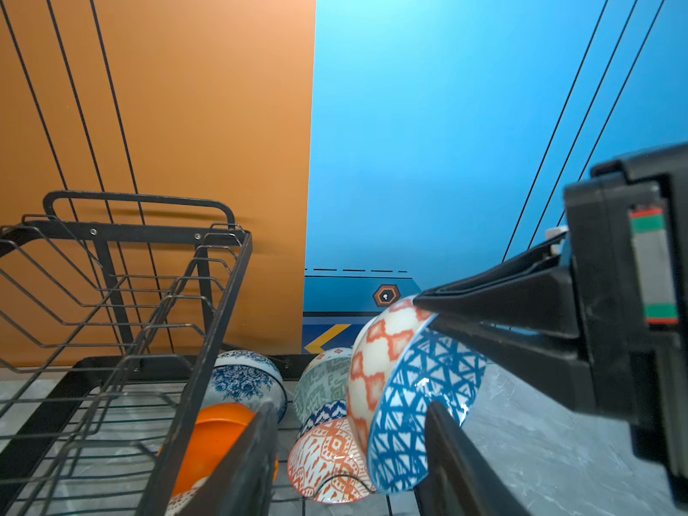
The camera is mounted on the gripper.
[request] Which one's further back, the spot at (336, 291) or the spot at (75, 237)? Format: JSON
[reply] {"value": "spot at (336, 291)"}
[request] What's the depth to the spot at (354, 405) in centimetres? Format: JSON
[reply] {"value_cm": 15.1}
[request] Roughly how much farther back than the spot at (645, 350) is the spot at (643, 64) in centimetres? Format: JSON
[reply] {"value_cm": 26.7}
